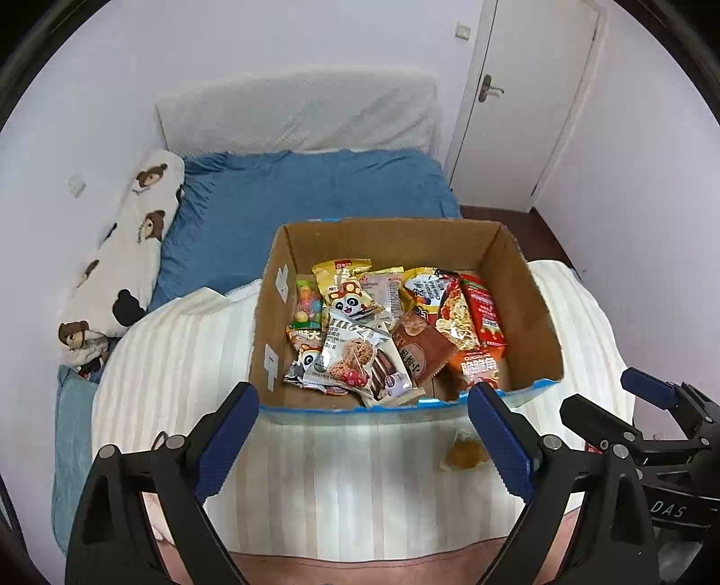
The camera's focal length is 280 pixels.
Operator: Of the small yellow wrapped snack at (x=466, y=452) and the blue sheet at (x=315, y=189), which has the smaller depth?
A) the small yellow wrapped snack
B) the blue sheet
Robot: A
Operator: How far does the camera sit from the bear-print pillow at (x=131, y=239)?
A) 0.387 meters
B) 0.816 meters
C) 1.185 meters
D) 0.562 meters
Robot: B
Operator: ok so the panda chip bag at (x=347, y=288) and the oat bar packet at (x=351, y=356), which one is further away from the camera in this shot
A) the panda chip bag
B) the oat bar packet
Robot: A
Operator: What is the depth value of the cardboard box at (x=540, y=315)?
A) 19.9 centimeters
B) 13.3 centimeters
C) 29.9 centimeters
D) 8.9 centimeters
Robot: C
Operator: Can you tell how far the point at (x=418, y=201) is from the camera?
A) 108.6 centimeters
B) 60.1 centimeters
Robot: A
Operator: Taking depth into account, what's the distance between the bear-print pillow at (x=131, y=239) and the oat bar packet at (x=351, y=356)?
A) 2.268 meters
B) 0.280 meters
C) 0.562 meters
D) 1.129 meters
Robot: D
